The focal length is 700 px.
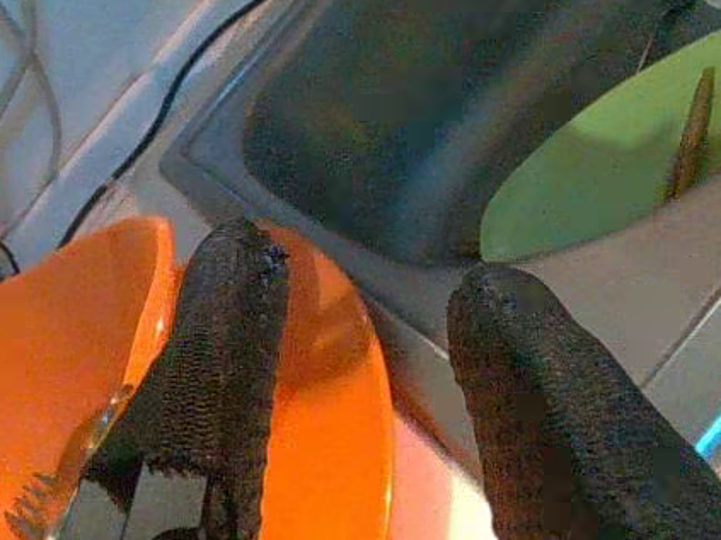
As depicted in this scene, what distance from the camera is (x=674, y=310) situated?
0.17 m

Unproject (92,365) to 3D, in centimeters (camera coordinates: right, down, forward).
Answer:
(-12.7, 4.6, 31.4)

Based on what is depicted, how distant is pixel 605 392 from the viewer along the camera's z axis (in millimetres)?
71

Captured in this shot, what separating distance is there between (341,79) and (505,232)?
0.535ft

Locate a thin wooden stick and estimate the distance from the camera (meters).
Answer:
[691,130], 0.411 meters

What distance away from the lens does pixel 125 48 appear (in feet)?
1.70

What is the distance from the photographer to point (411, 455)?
19.4 cm

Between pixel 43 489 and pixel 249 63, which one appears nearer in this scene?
pixel 43 489

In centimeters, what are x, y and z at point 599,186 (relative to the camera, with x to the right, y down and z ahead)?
(14.5, -5.1, 42.9)

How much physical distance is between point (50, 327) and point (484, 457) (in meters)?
0.28

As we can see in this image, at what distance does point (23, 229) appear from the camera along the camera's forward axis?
52.0cm

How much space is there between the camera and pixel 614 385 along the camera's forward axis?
7.3 centimetres

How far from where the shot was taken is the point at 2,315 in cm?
32.5

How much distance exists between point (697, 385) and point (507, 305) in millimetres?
91

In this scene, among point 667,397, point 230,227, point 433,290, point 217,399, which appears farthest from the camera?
point 433,290

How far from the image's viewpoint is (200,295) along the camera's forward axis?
0.08 m

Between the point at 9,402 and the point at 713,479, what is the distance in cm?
32.3

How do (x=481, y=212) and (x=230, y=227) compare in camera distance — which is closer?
(x=230, y=227)
